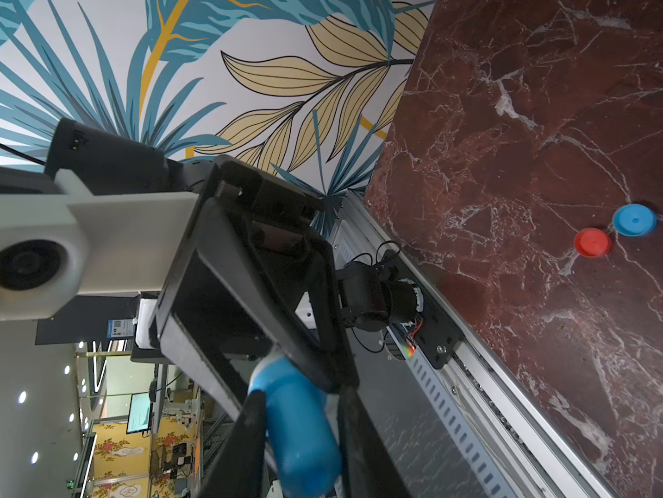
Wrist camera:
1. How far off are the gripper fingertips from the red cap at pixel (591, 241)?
35.4cm
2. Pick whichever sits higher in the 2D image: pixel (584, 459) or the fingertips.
the fingertips
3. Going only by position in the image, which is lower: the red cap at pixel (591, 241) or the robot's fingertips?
the robot's fingertips
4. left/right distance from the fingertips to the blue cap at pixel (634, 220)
right by 29.5cm
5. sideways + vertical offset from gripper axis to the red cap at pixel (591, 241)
right by 28.2cm, then down by 6.0cm
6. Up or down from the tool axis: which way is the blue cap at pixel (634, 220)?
down
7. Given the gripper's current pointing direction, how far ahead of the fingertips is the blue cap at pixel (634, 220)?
19.1cm
